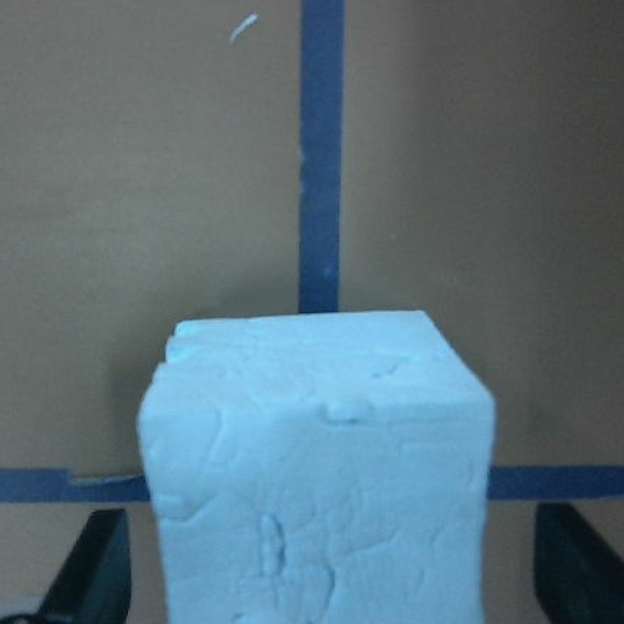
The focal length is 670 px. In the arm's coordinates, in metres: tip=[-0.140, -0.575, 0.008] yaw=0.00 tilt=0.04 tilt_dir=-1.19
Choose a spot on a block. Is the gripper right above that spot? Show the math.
Block: at (318, 444)
Going straight down, the gripper lands at: (321, 486)
Error right in the picture ≈ -0.005 m
Error up in the picture ≈ 0.037 m
Picture right, in the arm's axes = (cos(yaw), sin(yaw)) = (cos(0.00), sin(0.00)) = (1.000, 0.000)
Picture up, in the arm's axes = (-sin(yaw), cos(yaw)) = (0.000, 1.000)
Move = error right × picture right + error up × picture up = -0.005 × (1.000, 0.000) + 0.037 × (0.000, 1.000) = (-0.005, 0.037) m
Target = tip + move = (-0.140, -0.575) + (-0.005, 0.037) = (-0.145, -0.538) m
Length of the move = √((-0.005)² + 0.037²) = 0.037 m
Lined up (within 0.02 m)? 0.037 ≥ 0.02, so no
